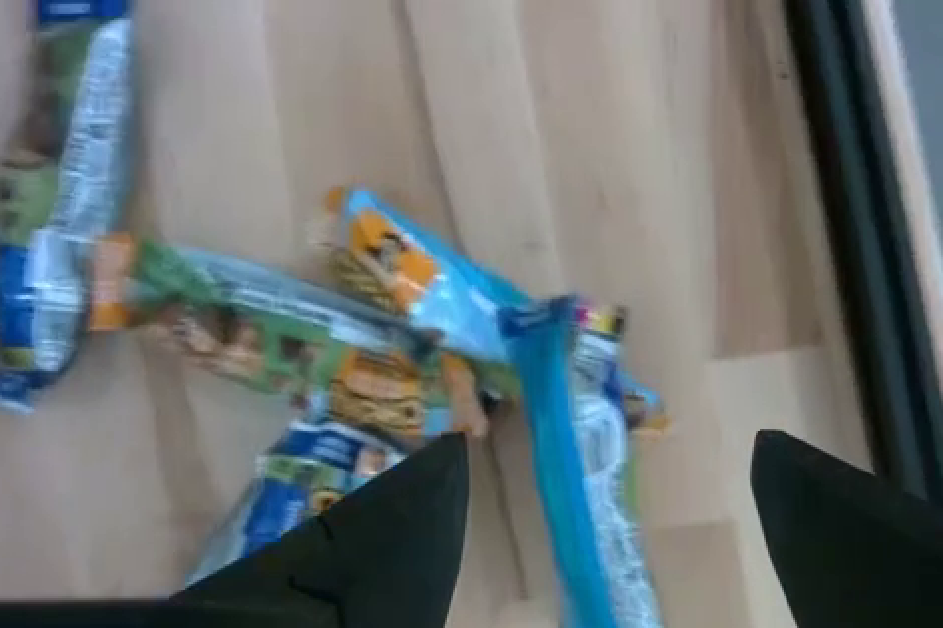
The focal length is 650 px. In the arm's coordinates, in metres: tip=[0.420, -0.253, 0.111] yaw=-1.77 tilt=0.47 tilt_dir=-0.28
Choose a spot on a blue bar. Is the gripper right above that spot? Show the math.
Blue bar: pixel (589, 479)
Where the gripper would land: (593, 448)
Offset right in the picture ≈ 0.000 m
Offset up in the picture ≈ -0.008 m
Picture right, in the arm's axes = (cos(yaw), sin(yaw)) = (cos(-1.77), sin(-1.77)) = (-0.198, -0.980)
Picture up, in the arm's axes = (-sin(yaw), cos(yaw)) = (0.980, -0.198)
Move = offset right × picture right + offset up × picture up = 0.000 × (-0.198, -0.980) + (-0.008) × (0.980, -0.198) = (-0.008, 0.002) m
Goal = tip + move = (0.420, -0.253) + (-0.008, 0.002) = (0.412, -0.251) m
Length of the move = √((-0.008)² + 0.002²) = 0.008 m
Lined up (within 0.02 m)? 0.008 < 0.02, so yes
